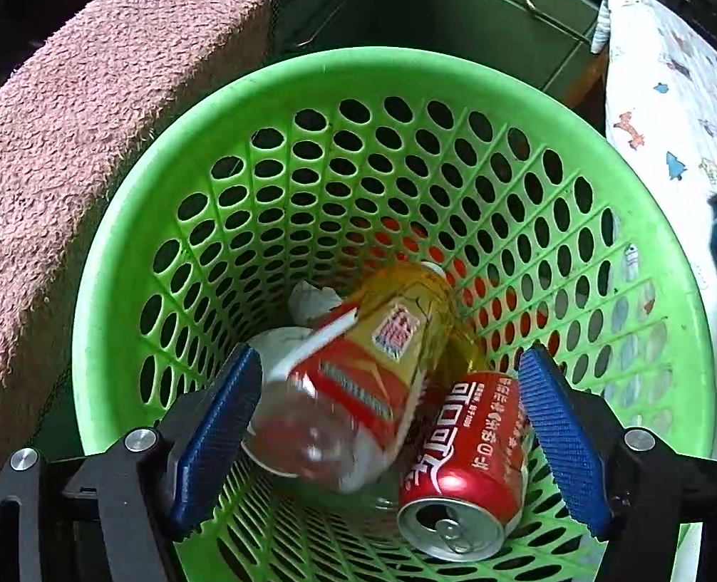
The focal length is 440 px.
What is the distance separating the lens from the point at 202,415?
85 millimetres

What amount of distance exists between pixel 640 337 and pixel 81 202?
27.3 centimetres

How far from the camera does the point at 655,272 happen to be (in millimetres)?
189

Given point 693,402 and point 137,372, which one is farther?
point 693,402

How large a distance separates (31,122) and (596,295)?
12.23 inches

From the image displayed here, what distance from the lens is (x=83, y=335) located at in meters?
0.111

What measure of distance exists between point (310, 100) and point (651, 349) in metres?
0.209

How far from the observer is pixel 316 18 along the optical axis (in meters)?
0.368

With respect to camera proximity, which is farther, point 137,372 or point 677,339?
point 677,339

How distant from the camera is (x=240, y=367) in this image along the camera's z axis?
0.105 meters

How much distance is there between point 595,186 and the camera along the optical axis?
8.03 inches

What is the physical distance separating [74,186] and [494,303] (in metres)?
0.271

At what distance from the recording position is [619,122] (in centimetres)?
32.7

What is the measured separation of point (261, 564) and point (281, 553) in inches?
1.30

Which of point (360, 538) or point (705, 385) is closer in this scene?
point (705, 385)

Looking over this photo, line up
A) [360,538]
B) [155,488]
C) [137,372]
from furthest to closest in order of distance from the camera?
[360,538] → [137,372] → [155,488]

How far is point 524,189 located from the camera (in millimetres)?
235

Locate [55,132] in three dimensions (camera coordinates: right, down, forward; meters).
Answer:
(-0.139, -0.066, 0.154)

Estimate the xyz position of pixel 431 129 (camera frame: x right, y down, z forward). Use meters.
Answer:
(0.038, -0.085, 0.218)

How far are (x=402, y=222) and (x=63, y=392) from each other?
0.229 meters

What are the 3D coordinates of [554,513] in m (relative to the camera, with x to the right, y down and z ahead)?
(0.101, 0.123, 0.198)

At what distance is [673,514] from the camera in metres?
0.052

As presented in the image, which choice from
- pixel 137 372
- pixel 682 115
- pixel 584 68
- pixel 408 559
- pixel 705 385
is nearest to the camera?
pixel 137 372
